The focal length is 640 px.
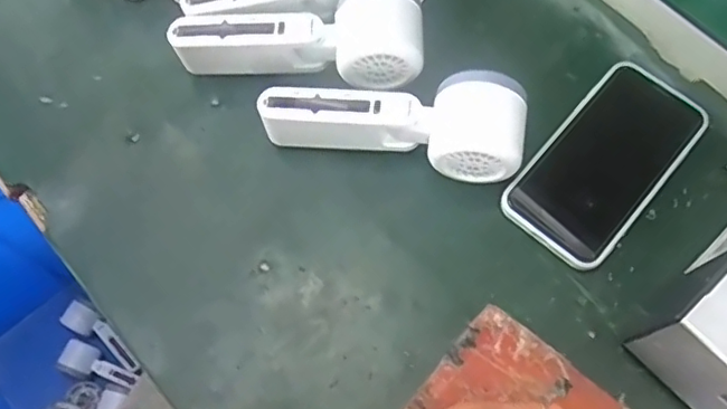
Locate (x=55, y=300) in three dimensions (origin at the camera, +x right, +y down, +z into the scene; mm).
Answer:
(-540, 168, 1114)

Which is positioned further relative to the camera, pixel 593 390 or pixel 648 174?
pixel 648 174

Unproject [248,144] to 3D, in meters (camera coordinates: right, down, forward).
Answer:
(-0.078, -0.041, 0.432)

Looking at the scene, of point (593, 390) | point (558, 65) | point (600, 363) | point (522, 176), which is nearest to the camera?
point (593, 390)

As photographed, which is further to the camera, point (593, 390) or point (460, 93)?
point (460, 93)

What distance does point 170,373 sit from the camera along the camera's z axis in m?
0.376

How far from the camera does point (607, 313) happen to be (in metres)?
0.391

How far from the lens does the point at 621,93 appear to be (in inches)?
17.21

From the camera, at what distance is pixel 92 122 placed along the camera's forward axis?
0.441 meters

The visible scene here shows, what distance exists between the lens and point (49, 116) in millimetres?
441

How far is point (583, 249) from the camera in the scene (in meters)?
0.401

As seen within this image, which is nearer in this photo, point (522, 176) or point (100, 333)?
point (522, 176)

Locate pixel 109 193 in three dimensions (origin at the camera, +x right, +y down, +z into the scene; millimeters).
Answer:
(-167, -7, 417)

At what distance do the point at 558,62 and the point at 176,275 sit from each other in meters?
0.305

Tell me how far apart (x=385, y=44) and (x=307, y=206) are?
11.5 centimetres

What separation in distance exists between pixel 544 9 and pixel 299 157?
0.217 m

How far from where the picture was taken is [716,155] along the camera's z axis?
1.400 ft

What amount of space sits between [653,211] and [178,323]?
0.311m

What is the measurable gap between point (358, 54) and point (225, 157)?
0.112 meters

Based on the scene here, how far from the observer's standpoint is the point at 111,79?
0.453m

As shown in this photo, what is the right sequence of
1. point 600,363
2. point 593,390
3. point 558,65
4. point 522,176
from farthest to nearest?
point 558,65 > point 522,176 > point 600,363 > point 593,390

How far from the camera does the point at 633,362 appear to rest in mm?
382

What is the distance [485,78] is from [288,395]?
0.737 ft
